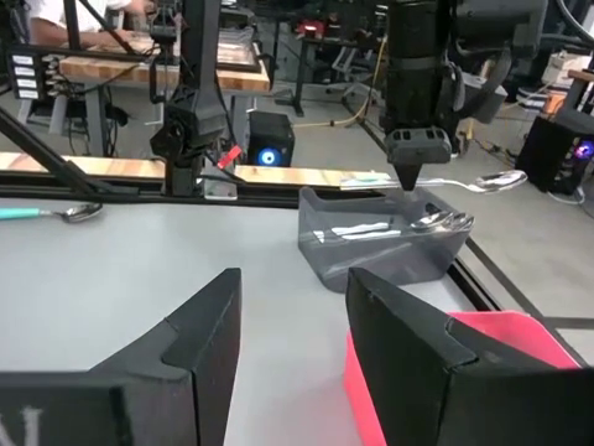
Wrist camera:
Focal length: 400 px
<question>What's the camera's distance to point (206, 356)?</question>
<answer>Around 62 mm.</answer>
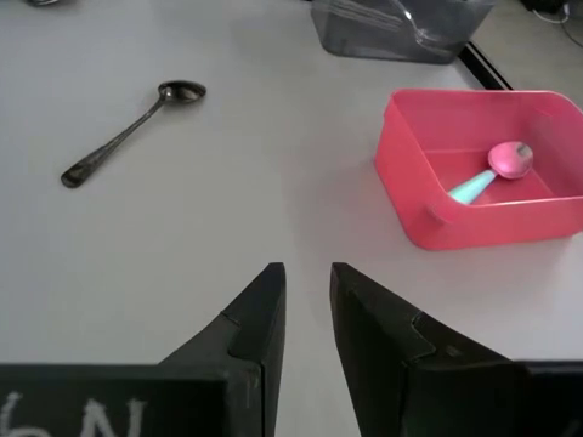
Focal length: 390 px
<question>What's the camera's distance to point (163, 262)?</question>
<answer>Around 268 mm.</answer>
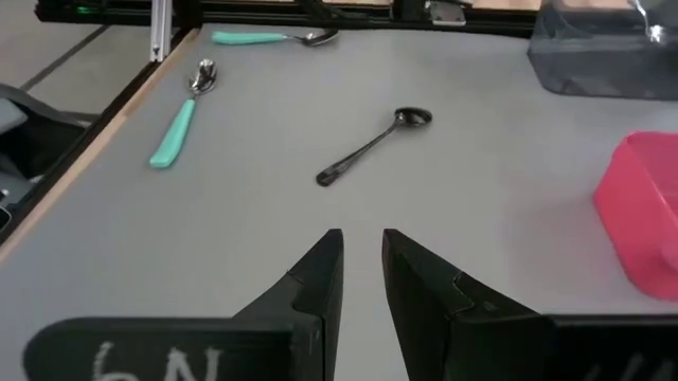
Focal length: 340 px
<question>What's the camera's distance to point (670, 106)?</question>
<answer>Around 411 mm.</answer>
